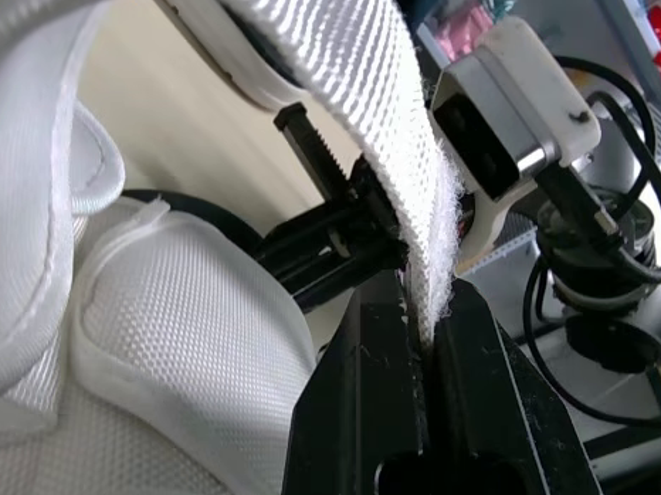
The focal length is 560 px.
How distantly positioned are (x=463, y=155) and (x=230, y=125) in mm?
166

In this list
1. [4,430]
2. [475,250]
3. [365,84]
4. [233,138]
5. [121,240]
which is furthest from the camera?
[233,138]

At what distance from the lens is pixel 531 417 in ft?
0.20

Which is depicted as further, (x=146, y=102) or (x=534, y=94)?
(x=146, y=102)

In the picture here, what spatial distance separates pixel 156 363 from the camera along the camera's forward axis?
0.334 feet

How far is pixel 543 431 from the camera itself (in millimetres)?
59

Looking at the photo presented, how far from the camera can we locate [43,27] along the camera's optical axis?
6.7cm

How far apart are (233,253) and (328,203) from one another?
0.183 feet

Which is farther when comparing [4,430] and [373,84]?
[4,430]

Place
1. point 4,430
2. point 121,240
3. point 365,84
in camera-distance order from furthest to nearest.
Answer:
point 121,240 > point 4,430 > point 365,84

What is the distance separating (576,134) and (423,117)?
107mm

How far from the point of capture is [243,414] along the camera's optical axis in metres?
0.11

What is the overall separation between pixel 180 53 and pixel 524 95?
21.7 centimetres

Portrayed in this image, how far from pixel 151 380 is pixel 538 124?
0.406 feet

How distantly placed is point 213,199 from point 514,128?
154mm

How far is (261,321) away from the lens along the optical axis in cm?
14.3

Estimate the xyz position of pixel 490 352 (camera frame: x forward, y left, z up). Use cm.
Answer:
(6.6, -1.9, -1.3)

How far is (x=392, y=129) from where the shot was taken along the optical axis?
0.07 m

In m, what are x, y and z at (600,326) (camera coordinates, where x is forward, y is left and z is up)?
(0.343, -0.170, -0.050)

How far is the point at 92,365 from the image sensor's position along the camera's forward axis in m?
0.10

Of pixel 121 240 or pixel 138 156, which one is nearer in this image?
pixel 121 240

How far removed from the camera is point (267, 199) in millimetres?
310

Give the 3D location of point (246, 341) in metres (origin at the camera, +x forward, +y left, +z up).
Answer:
(0.129, 0.019, -0.021)
